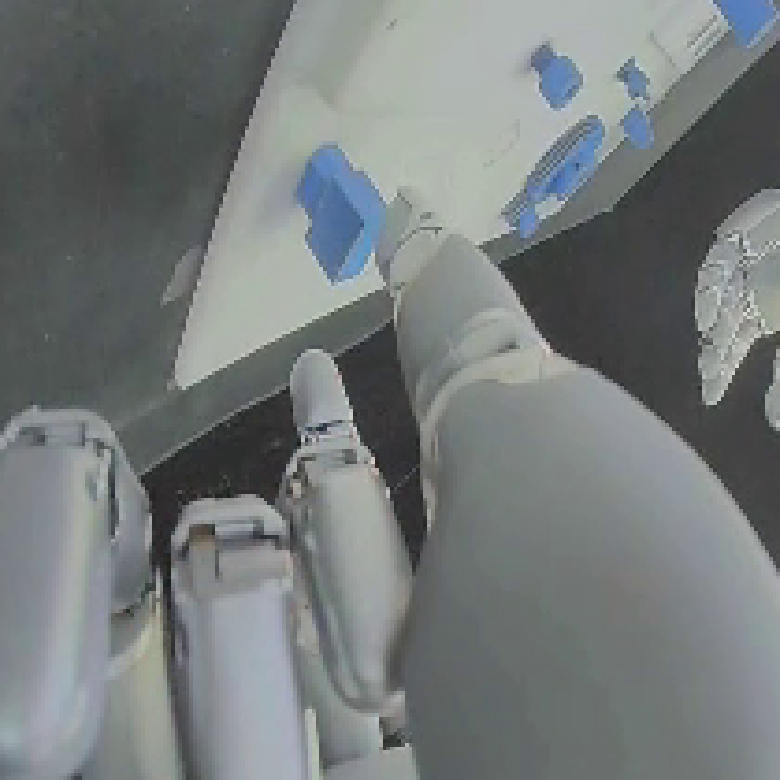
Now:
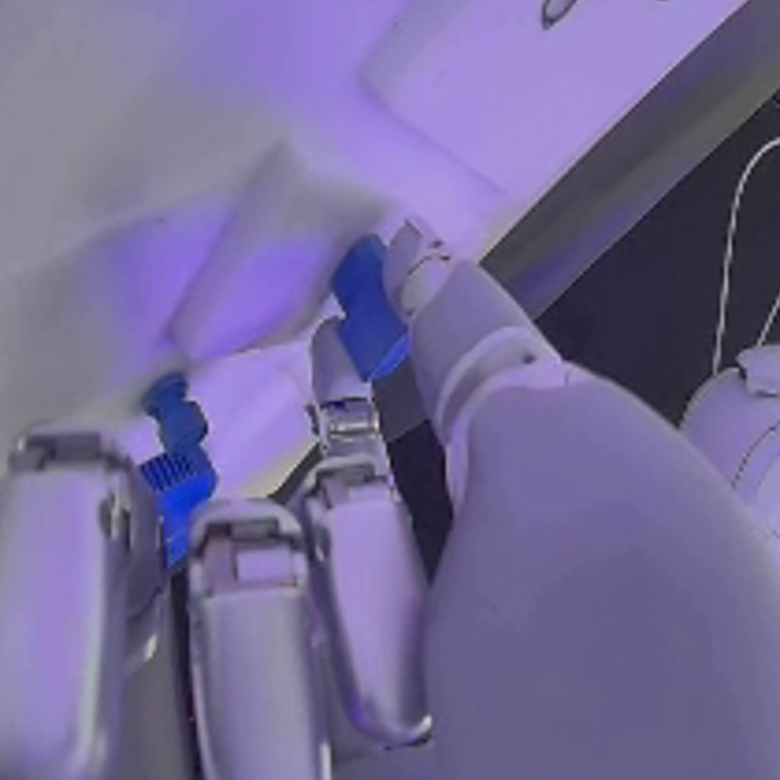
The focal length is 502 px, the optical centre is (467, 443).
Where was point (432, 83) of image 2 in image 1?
out of view
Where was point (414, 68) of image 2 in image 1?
out of view
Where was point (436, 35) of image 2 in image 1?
out of view
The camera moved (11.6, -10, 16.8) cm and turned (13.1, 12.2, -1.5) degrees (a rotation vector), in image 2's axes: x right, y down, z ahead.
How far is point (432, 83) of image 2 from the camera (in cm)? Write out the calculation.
Same point in image 1: out of view, so can't triangulate
Depth by eye ~ 9.6 cm
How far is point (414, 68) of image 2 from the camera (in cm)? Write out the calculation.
Same point in image 1: out of view, so can't triangulate
Depth by eye ~ 8.9 cm
